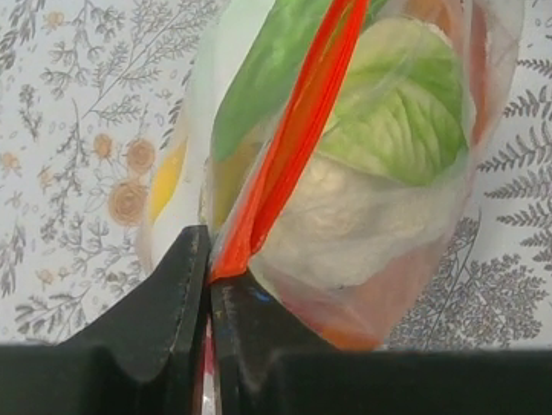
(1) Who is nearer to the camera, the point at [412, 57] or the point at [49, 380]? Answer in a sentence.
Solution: The nearer one is the point at [49, 380].
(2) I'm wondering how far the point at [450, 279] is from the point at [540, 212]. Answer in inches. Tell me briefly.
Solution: Just about 2.8 in.
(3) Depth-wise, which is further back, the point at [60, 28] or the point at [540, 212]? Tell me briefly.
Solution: the point at [60, 28]
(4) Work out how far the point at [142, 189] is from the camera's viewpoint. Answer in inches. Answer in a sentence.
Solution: The point at [142, 189] sits about 19.5 in away.
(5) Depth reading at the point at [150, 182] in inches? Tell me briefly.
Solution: Somewhere near 19.4 in.
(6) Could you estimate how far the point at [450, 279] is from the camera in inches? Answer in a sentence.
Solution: That's 16.6 in.
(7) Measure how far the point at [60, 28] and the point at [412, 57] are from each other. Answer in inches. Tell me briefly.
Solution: About 16.3 in.
